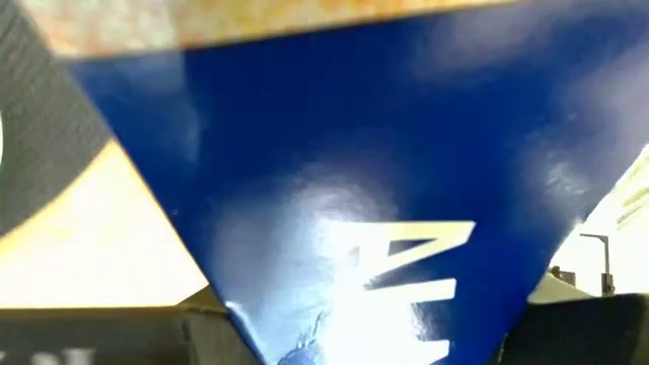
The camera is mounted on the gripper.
Which is closer: the point at x=85, y=237, the point at x=19, y=75?
The point at x=19, y=75, it seems.

Depth reading at the point at x=504, y=336?
I'd say 6.3 cm.

How far into the scene is the point at x=31, y=168, counting from the camera?
Roughly 18.7 cm from the viewpoint.

need distance the point at x=85, y=237 to the point at x=62, y=113
8.0 cm

Work out how far the point at x=504, y=336 is from the point at x=25, y=257.
Around 24.1 cm.

Camera distance of the point at x=31, y=88?
About 18.4 cm from the camera.

